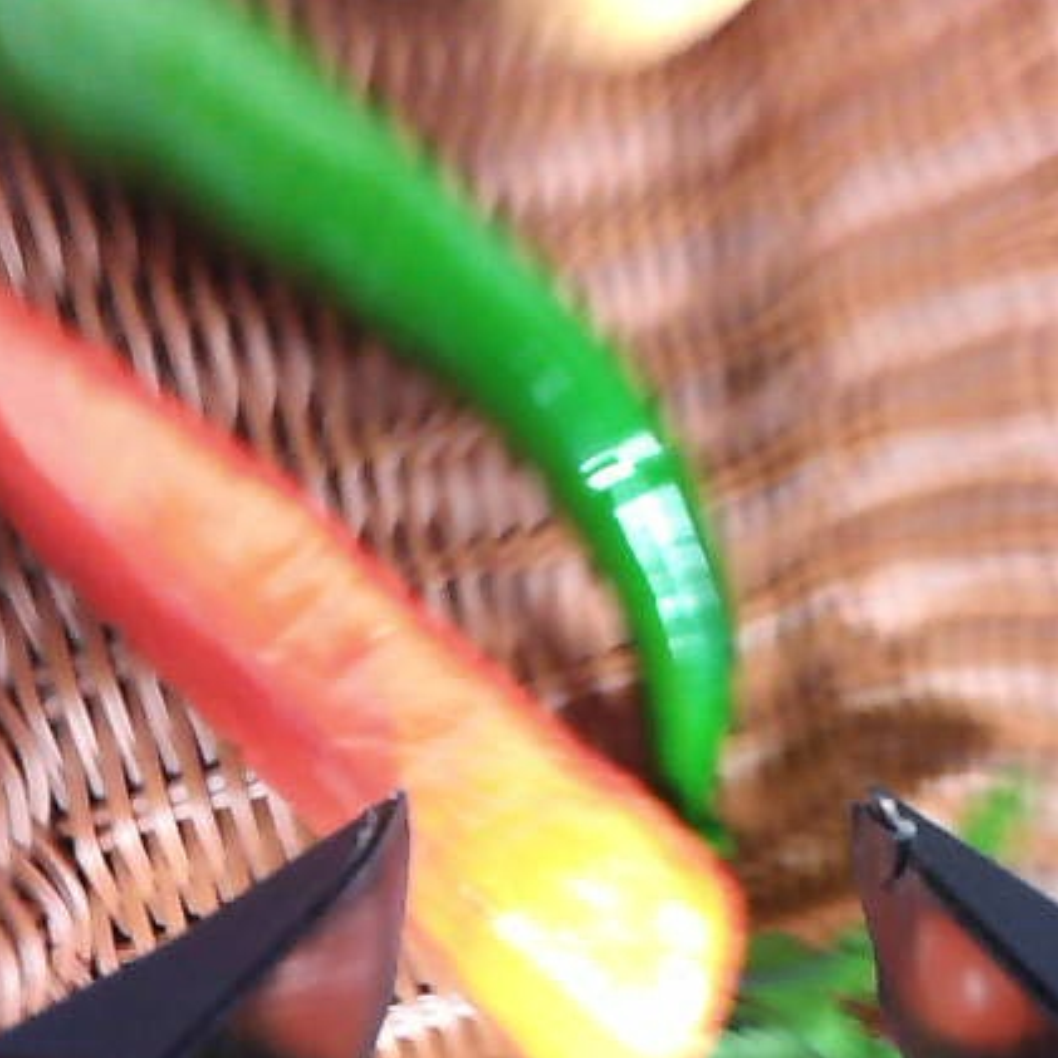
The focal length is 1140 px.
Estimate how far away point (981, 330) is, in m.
0.17
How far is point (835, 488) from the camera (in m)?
0.20
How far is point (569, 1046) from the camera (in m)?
0.15
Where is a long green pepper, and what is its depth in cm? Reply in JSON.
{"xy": [491, 345], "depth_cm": 15.5}
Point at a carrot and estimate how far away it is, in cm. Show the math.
Pixel: (290, 624)
Edge pixels: (227, 738), (380, 568)
Size in pixels = √((380 - 227)² + (738 - 568)²) = 229 px
Physical size ≈ 3.0 cm
Depth = focal length · physical size / size in pixels = 1140 · 3.0 / 229 = 14.9 cm
